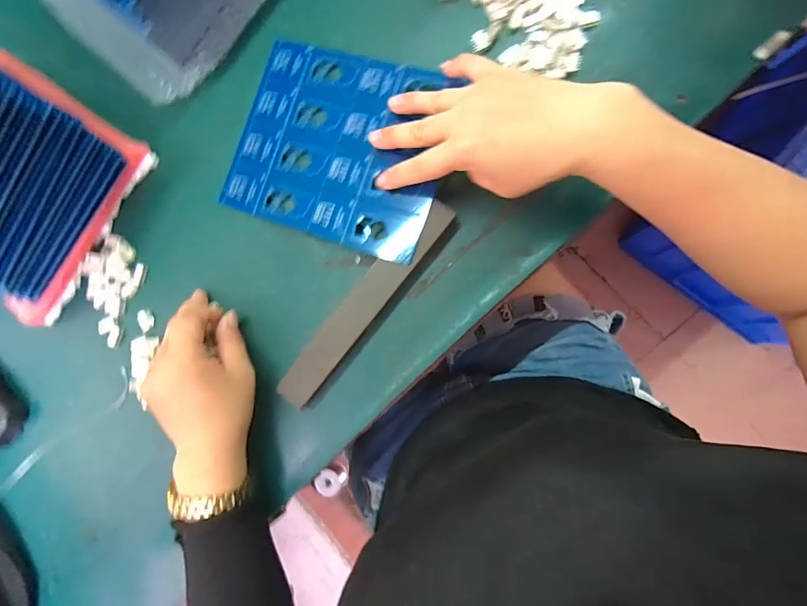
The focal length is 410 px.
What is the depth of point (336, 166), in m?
0.352
